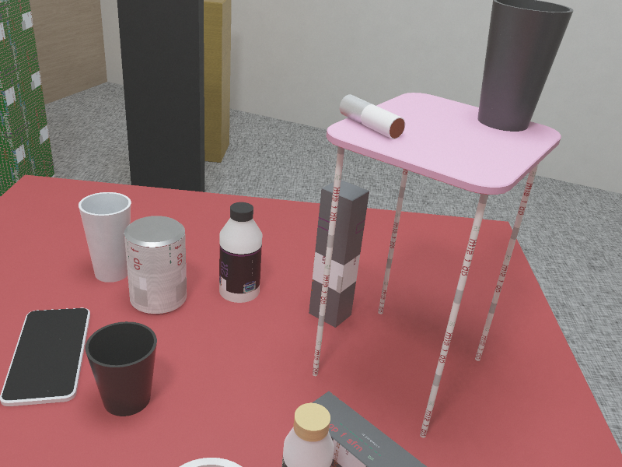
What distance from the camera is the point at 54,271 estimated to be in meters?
0.838

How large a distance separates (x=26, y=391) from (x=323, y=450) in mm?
342

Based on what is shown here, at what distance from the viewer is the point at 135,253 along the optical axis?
727 millimetres

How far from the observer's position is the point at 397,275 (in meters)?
0.902

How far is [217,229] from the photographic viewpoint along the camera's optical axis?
975 mm

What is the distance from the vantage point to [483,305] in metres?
0.853

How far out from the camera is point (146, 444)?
599 millimetres

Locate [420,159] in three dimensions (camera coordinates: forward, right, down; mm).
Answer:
(508, 93, -62)

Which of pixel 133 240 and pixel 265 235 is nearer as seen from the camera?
pixel 133 240

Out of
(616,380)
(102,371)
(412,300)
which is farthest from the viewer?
(616,380)

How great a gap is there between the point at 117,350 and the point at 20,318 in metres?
0.186

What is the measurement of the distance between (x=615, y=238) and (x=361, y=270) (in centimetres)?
214.8

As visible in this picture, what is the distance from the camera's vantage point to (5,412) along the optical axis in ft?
2.032

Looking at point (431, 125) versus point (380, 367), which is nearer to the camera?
point (431, 125)

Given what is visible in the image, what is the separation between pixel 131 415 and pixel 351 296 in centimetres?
30.9

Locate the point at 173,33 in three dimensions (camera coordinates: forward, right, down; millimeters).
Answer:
(1860, -427, -621)

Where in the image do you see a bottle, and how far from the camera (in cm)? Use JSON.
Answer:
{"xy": [240, 255], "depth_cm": 77.3}

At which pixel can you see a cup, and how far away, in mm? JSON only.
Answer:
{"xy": [518, 60], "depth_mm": 550}

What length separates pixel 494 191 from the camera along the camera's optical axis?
476 mm
